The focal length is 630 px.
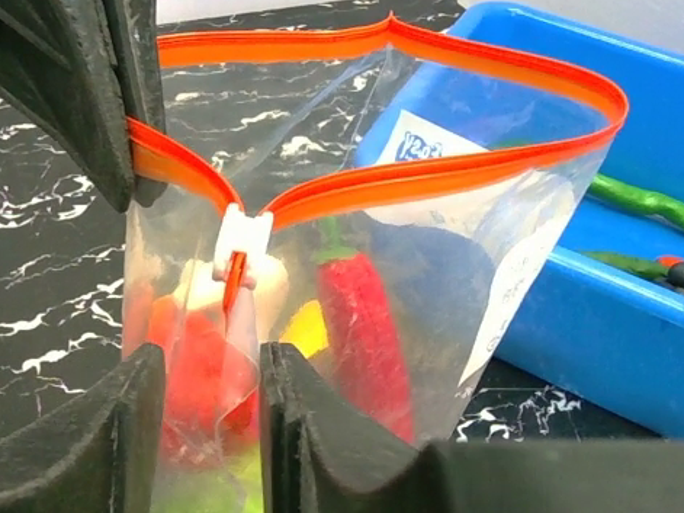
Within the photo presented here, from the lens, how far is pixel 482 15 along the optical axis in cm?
55.7

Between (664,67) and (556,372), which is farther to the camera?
(664,67)

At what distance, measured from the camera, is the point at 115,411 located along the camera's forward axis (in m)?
0.095

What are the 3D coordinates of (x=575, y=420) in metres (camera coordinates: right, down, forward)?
(0.153, 0.110, 0.442)

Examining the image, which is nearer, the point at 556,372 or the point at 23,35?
the point at 23,35

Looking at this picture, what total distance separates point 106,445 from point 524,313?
1.153 ft

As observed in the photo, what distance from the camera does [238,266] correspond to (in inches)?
5.08

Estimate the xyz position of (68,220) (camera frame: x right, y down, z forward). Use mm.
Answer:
(-218, -30, 478)

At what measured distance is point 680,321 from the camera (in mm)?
350

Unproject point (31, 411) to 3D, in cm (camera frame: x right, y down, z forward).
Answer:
(-19.2, 9.6, 36.3)

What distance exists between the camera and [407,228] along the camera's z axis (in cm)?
16.4

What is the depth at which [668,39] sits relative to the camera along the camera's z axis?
0.688 m

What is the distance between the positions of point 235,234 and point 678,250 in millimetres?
545

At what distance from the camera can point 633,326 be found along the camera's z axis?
37.4cm

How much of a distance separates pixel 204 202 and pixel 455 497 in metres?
0.116

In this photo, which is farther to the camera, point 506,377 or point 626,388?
point 506,377

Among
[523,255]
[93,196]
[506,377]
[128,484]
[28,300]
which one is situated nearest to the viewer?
[128,484]

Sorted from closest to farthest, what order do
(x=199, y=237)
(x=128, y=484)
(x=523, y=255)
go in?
(x=128, y=484) < (x=199, y=237) < (x=523, y=255)

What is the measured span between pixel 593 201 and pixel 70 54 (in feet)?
1.800

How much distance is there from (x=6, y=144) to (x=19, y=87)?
422mm

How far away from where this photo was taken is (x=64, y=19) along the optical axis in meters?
0.137

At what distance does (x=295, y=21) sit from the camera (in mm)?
773

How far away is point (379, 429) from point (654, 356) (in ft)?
1.119
